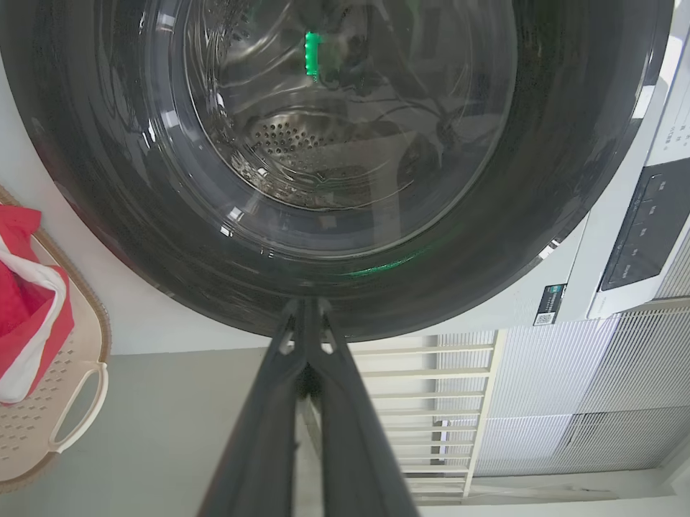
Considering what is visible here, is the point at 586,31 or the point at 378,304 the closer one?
the point at 586,31

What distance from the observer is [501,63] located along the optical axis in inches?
10.46

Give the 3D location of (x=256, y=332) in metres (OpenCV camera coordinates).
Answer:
(-0.095, 0.080, 0.372)

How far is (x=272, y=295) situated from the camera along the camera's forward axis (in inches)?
14.01

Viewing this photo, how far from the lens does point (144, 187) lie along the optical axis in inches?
11.37

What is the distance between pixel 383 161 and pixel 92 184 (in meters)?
0.261

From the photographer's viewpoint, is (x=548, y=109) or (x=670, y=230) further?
(x=670, y=230)

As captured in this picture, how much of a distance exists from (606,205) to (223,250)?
0.363 metres

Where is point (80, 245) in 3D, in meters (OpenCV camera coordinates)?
(-0.293, -0.014, 0.356)

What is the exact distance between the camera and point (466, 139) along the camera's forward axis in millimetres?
302

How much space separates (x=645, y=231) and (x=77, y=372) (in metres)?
0.629

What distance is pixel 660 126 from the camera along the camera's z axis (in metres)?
0.301

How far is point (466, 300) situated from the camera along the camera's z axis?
13.90 inches

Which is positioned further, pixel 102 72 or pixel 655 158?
pixel 655 158

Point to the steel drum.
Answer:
[307, 144]

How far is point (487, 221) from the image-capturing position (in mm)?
320

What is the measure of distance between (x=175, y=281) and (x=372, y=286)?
19.8 cm

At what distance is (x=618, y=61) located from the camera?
237mm
